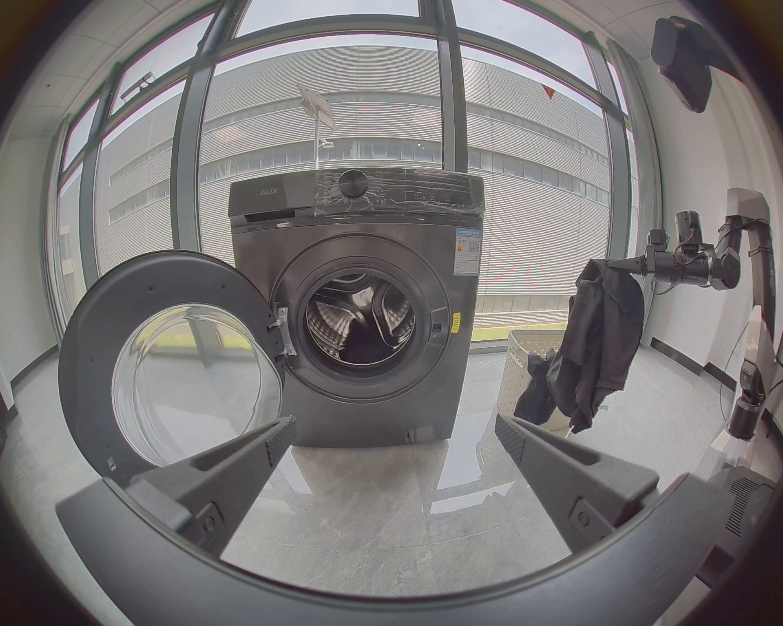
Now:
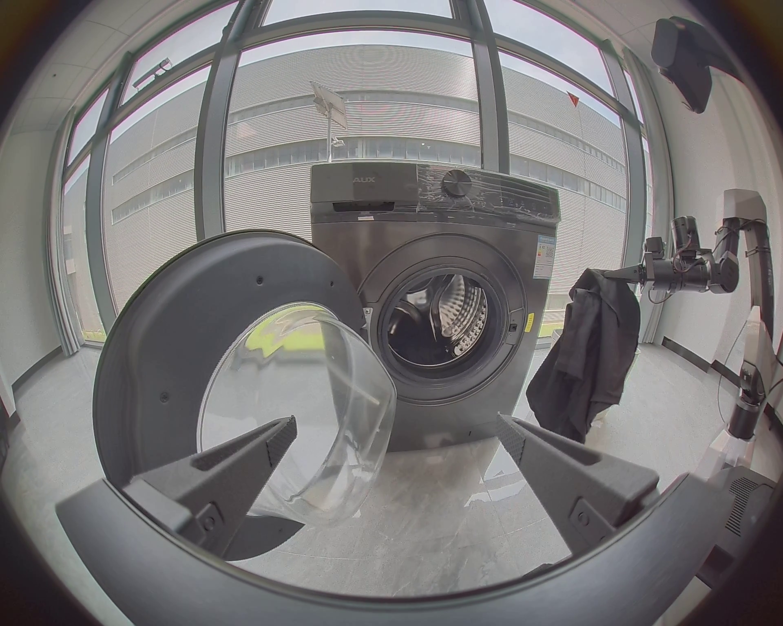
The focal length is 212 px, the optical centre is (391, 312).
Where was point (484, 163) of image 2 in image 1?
[444, 160]
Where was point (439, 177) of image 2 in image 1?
[336, 180]
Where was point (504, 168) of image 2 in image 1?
[461, 164]
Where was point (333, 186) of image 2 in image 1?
[245, 200]
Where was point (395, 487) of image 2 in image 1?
[329, 481]
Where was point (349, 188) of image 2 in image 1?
[259, 200]
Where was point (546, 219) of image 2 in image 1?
[464, 210]
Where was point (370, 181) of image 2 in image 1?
[276, 192]
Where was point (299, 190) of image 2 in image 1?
hidden
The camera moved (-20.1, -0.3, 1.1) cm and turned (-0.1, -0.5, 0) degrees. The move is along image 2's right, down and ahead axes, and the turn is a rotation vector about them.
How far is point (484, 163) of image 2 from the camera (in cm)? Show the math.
Match in image 1: (444, 160)
Lens distortion: too large to triangulate
Depth by eye ≈ 88.3 cm
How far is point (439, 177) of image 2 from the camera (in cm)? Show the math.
Match in image 1: (336, 180)
Lens distortion: too large to triangulate
Depth by eye ≈ 37.7 cm
